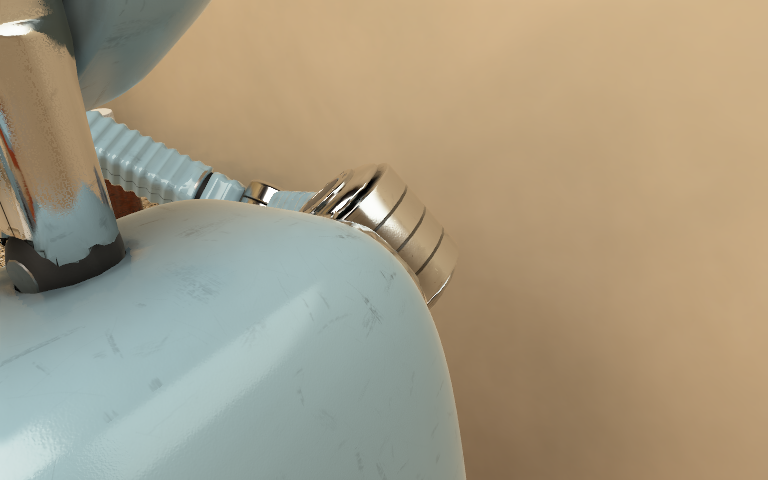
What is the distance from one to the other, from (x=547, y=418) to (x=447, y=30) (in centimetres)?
59.4

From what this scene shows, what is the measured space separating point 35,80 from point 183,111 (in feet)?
3.340

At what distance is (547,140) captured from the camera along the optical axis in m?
0.669

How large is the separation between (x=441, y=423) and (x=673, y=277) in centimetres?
51.9

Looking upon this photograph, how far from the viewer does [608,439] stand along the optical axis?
807 millimetres

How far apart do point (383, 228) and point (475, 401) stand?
27.18 inches

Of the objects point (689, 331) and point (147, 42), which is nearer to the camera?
point (147, 42)

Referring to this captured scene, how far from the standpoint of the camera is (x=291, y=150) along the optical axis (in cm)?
95.9

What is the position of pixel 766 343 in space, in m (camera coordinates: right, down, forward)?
(0.426, 0.115, 0.615)

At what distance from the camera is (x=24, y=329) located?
0.531ft

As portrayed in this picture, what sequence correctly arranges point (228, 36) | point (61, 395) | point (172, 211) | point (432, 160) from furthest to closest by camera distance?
point (228, 36) > point (432, 160) > point (172, 211) > point (61, 395)

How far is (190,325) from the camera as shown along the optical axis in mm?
163

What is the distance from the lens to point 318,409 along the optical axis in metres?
0.177

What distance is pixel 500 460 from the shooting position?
972 millimetres

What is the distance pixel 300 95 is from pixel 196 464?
31.59 inches

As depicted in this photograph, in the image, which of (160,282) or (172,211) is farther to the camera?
(172,211)

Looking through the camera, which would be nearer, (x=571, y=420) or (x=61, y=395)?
(x=61, y=395)

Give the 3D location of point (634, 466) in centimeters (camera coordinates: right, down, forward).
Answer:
(36.2, 32.8, 79.9)

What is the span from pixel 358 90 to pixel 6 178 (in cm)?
68.2

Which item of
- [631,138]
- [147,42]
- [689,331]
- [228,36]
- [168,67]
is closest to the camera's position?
[147,42]

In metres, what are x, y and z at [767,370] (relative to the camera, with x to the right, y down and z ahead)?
(0.435, 0.148, 0.627)

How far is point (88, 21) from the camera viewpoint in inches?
6.41

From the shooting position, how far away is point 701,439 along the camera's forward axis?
715 mm
